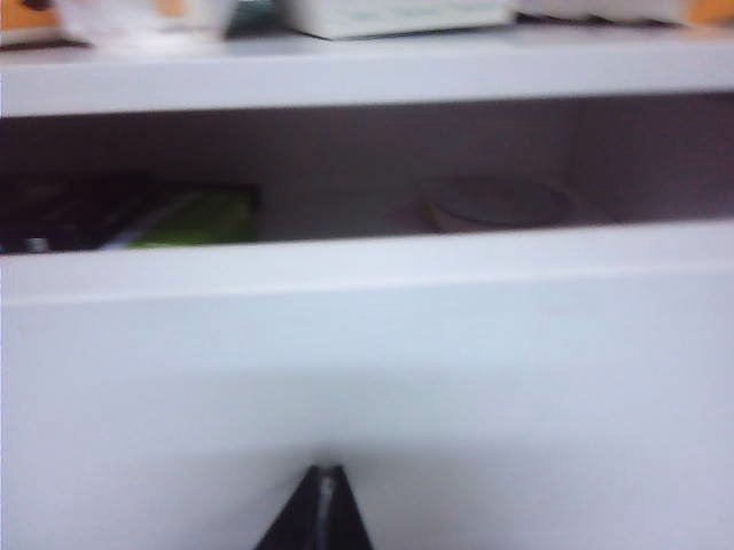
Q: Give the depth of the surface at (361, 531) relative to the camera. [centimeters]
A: It's about 7.9 centimeters away.
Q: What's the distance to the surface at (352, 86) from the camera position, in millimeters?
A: Around 201 millimeters.
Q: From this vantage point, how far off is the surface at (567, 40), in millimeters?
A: Around 228 millimeters.
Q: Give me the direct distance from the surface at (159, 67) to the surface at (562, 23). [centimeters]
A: Estimated: 25.4 centimeters.
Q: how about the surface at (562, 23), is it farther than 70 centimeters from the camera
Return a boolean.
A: false
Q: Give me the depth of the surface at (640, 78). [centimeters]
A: About 20.6 centimeters.
